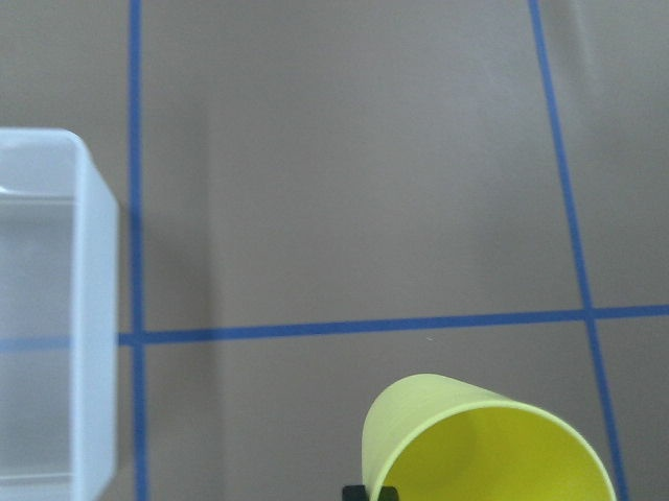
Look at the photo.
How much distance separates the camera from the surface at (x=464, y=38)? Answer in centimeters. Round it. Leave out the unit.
50
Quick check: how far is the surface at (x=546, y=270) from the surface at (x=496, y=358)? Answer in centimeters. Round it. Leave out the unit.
10
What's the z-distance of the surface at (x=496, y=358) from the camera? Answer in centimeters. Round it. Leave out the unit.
44
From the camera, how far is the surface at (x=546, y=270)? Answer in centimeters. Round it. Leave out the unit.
46
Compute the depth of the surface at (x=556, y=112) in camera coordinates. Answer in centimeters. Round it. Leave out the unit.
50
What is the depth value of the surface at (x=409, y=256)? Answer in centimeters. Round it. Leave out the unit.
45
